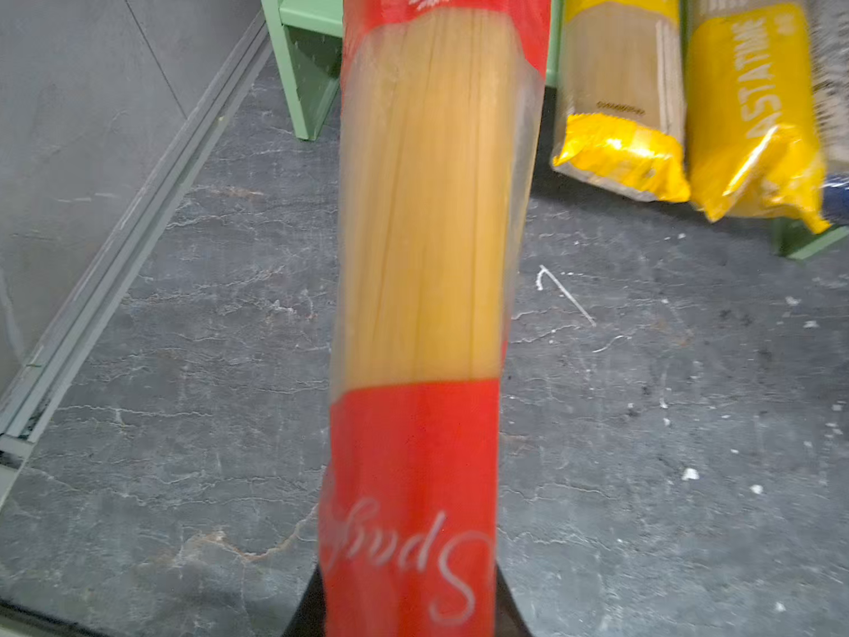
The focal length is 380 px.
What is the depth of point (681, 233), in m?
0.38
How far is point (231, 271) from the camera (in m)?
0.34
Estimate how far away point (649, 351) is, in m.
0.33
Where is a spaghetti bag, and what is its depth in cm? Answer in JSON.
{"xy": [618, 129], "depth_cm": 21.1}
